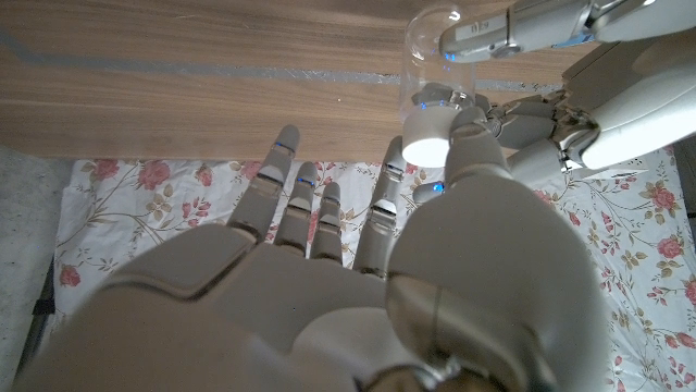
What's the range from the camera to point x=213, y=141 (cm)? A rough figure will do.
The camera is 46 cm from point x=213, y=141.
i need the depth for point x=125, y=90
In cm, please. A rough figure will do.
33 cm, roughly.
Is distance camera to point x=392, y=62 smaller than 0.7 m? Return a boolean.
True
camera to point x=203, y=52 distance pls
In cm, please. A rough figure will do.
It's 28 cm away.
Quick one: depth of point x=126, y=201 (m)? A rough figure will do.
It's about 0.49 m away.
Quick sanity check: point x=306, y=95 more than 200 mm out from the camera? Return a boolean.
True
